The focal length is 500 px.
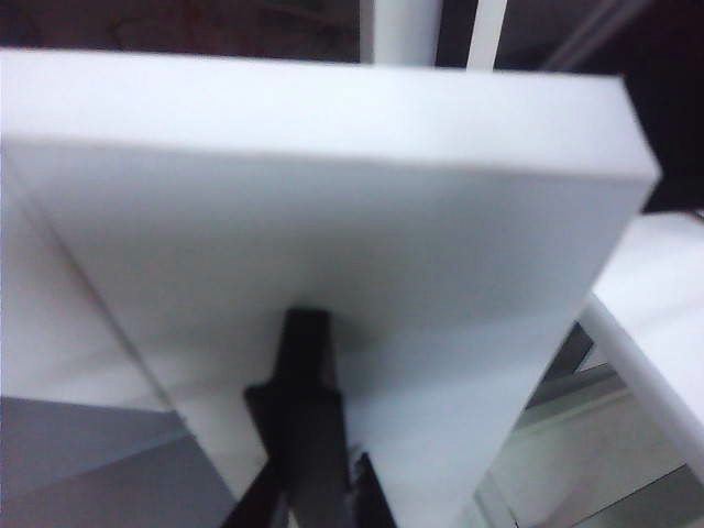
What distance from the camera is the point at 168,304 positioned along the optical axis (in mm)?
70

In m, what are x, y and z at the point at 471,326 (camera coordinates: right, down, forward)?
(0.016, 0.009, 0.074)

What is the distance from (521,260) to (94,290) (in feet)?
0.187

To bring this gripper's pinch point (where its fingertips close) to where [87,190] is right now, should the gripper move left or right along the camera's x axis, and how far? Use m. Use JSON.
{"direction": "left", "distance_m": 0.022}

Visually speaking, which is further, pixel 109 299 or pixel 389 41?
pixel 389 41

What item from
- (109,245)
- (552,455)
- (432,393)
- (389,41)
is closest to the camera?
(109,245)

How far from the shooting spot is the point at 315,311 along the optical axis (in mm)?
71

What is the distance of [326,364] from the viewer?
0.068 metres

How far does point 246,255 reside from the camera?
6.4 cm

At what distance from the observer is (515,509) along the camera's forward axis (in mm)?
484

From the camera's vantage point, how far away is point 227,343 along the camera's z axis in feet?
0.250

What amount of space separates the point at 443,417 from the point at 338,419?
3.2 centimetres

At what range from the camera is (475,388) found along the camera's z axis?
87 mm

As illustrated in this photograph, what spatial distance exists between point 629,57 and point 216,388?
7.9 centimetres

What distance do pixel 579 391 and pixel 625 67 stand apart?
1.867 feet

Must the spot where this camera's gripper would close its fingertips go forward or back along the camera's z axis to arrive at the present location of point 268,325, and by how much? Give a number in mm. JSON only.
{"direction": "back", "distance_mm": 22}

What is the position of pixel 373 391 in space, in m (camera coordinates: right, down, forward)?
(0.002, 0.022, 0.086)

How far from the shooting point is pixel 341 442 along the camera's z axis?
7.4cm

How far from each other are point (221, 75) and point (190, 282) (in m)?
0.027

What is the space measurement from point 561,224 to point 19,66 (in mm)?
64

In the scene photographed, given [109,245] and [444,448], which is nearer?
[109,245]

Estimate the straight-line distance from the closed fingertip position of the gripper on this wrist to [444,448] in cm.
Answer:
2.8

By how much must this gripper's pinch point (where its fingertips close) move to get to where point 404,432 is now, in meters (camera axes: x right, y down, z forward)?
(0.018, -0.005, 0.003)

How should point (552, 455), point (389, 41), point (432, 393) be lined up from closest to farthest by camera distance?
1. point (432, 393)
2. point (389, 41)
3. point (552, 455)

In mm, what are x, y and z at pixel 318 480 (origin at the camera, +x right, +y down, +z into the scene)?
(-7, 35, 82)

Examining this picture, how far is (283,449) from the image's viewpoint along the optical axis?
7.6 centimetres

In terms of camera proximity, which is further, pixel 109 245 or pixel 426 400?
pixel 426 400
